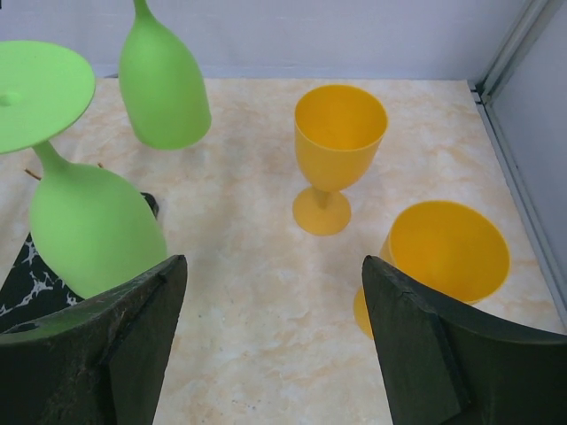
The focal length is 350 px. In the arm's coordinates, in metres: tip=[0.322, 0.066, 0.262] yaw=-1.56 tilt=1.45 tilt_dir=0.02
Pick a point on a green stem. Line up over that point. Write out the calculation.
Green stem: at (54, 163)
Spot straight below the gripper: (279, 366)
Error right in the picture ≈ -0.127 m
Error up in the picture ≈ 0.067 m
Picture right, in the arm's axes = (cos(yaw), sin(yaw)) = (cos(-1.56), sin(-1.56)) = (0.011, -1.000)
Picture up, in the arm's axes = (-sin(yaw), cos(yaw)) = (1.000, 0.011)
Move = error right * picture right + error up * picture up = -0.127 * (0.011, -1.000) + 0.067 * (1.000, 0.011) = (0.066, 0.128) m
Target = tip + move = (0.322, 0.066) + (0.066, 0.128) = (0.388, 0.194) m
Distance to move = sqrt(0.066^2 + 0.128^2) = 0.144 m
Lined up to begin with (within 0.02 m)? 0.144 >= 0.02, so no
